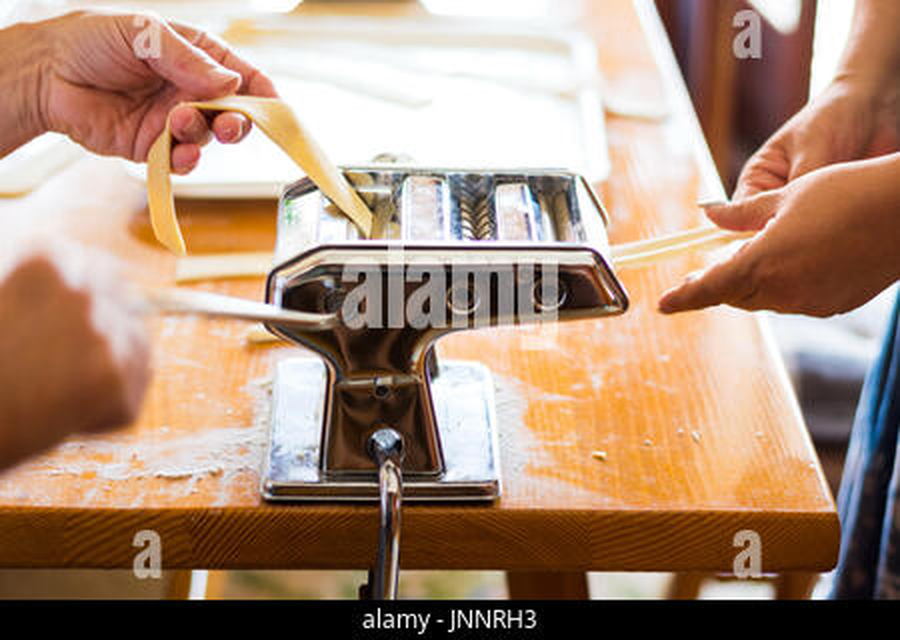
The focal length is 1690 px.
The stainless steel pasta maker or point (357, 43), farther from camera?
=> point (357, 43)
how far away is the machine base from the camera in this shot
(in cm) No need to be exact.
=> 95
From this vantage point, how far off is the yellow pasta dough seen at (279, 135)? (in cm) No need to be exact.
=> 91
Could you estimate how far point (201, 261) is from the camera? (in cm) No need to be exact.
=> 109
